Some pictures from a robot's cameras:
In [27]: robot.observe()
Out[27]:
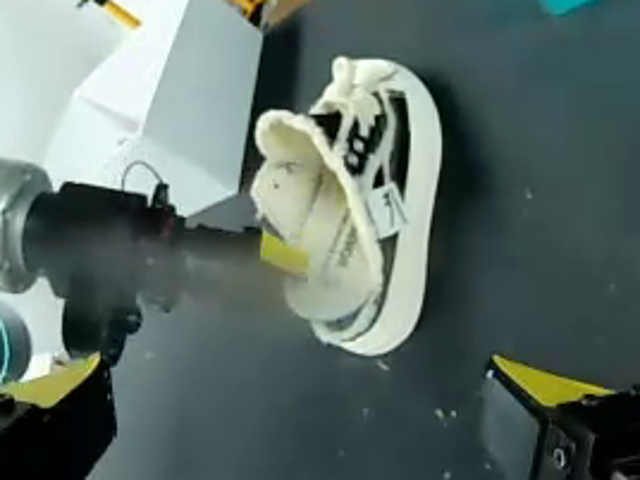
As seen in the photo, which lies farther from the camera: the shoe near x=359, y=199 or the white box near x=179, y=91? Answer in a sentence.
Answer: For the shoe near x=359, y=199 versus the white box near x=179, y=91, the deeper object is the white box.
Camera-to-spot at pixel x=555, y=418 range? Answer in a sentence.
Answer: The camera sees the spot at pixel x=555, y=418 at a depth of 7.9cm.
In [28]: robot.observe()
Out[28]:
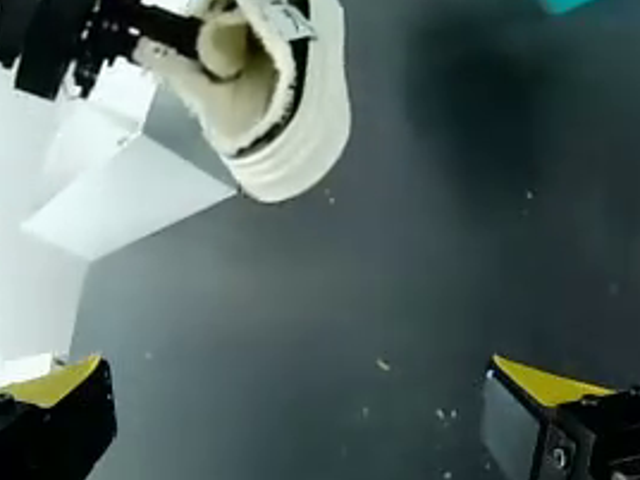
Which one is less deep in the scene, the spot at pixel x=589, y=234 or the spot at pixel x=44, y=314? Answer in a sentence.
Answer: Between the spot at pixel x=589, y=234 and the spot at pixel x=44, y=314, the one more in the foreground is the spot at pixel x=589, y=234.
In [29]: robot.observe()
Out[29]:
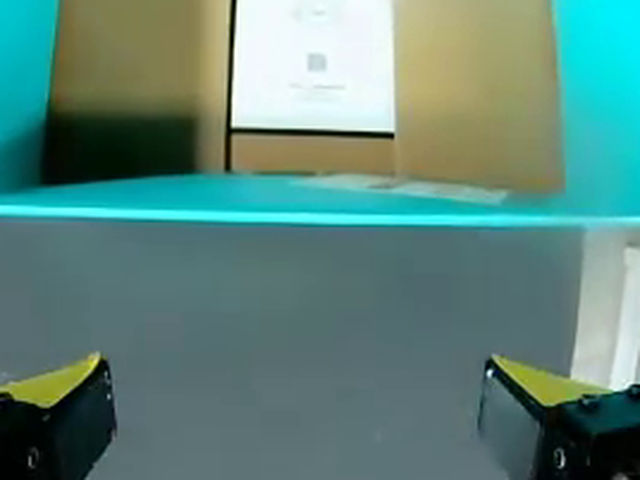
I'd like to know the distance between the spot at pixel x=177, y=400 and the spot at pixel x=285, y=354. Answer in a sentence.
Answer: The straight-line distance between the spot at pixel x=177, y=400 and the spot at pixel x=285, y=354 is 9.1cm.
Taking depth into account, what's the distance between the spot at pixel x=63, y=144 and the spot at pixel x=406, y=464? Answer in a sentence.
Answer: The Euclidean distance from the spot at pixel x=63, y=144 to the spot at pixel x=406, y=464 measures 36.3cm.
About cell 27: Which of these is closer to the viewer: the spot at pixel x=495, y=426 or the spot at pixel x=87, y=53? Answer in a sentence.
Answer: Depth-wise, of the spot at pixel x=495, y=426 and the spot at pixel x=87, y=53, the nearer is the spot at pixel x=495, y=426.
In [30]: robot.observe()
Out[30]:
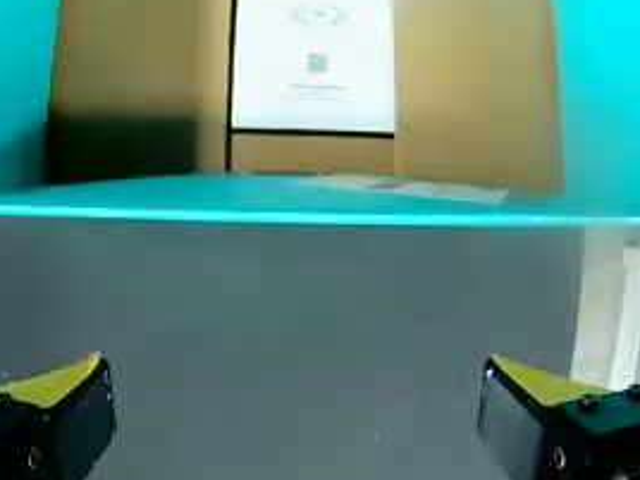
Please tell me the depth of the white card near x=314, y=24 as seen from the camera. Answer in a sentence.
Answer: In camera coordinates, the white card near x=314, y=24 has a depth of 33.5cm.
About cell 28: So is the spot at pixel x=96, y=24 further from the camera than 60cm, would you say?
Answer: nope
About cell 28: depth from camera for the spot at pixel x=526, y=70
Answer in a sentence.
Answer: The camera is separated from the spot at pixel x=526, y=70 by 38.0cm.
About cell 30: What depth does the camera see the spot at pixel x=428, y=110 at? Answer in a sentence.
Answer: The distance from the camera to the spot at pixel x=428, y=110 is 34.4cm.
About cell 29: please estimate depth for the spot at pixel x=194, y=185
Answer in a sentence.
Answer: The depth of the spot at pixel x=194, y=185 is 28.2cm.
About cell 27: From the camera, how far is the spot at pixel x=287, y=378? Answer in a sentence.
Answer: The camera depth at the spot at pixel x=287, y=378 is 42.1cm.
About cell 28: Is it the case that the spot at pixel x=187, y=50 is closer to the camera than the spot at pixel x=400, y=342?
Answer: yep
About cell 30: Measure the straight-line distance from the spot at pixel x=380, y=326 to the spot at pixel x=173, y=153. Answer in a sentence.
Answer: As the crow flies, the spot at pixel x=380, y=326 to the spot at pixel x=173, y=153 is 19.2cm.
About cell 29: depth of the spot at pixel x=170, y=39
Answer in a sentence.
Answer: The camera sees the spot at pixel x=170, y=39 at a depth of 32.9cm.
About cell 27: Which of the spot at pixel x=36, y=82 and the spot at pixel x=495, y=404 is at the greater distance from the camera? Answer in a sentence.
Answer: Between the spot at pixel x=36, y=82 and the spot at pixel x=495, y=404, the greater distance from the camera belongs to the spot at pixel x=36, y=82.
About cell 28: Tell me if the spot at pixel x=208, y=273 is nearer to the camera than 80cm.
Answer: yep
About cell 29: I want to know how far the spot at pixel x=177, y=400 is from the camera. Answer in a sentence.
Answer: Measured from the camera, the spot at pixel x=177, y=400 is 36.2cm away.
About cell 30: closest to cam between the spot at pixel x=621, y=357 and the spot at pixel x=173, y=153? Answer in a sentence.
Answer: The nearer to the camera, of the spot at pixel x=621, y=357 and the spot at pixel x=173, y=153, is the spot at pixel x=173, y=153.
